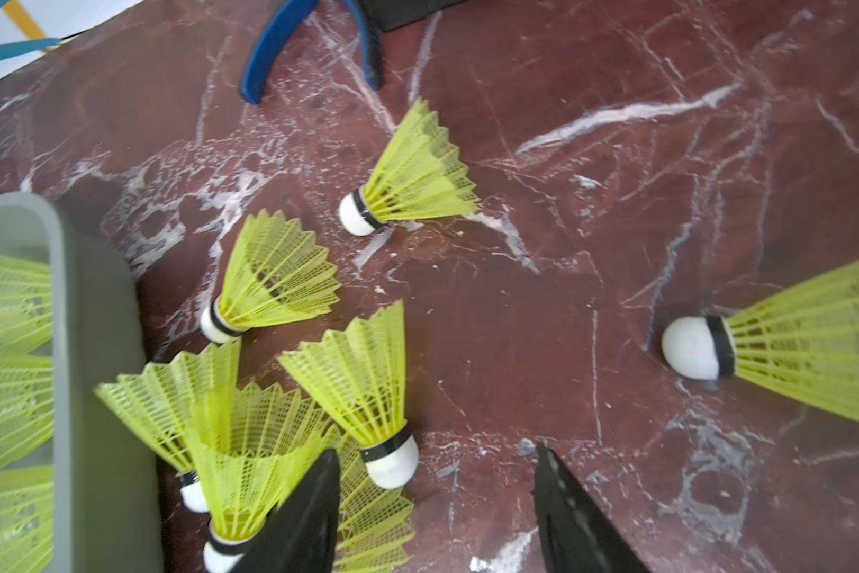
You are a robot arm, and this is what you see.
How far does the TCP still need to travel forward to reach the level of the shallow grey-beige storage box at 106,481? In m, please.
0.046 m.
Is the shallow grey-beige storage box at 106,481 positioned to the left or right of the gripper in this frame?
Left.
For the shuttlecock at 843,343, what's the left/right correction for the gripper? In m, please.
Right by 0.144 m.
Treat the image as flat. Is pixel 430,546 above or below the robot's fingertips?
Below.
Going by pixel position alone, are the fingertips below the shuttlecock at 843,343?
Yes.
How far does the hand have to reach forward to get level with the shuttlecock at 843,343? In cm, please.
3.9 cm.
